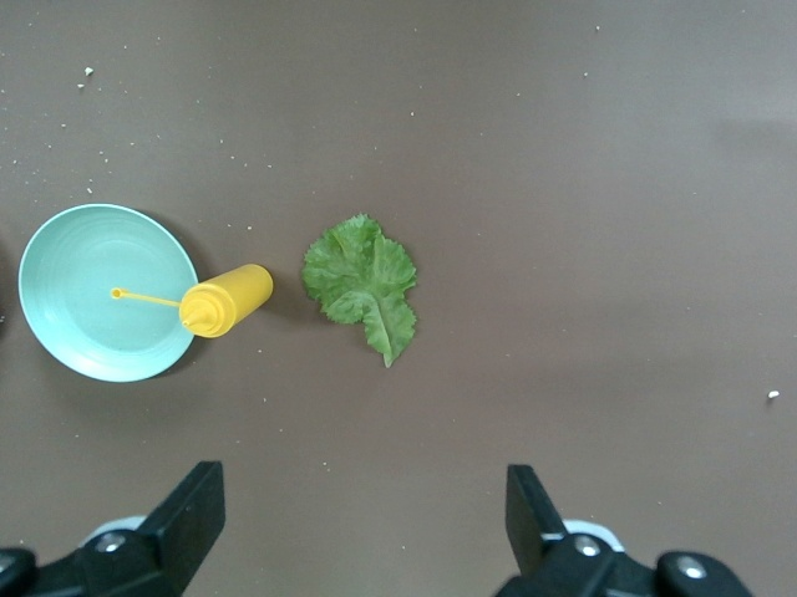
Input: If the lettuce leaf slides right in the image, does the sideways gap between it and the yellow squeeze bottle near (217, 304) get smaller?
Output: No.
Input: To drag the lettuce leaf away from the yellow squeeze bottle near (217, 304), should I pull it rightward in the picture?
Output: Yes.
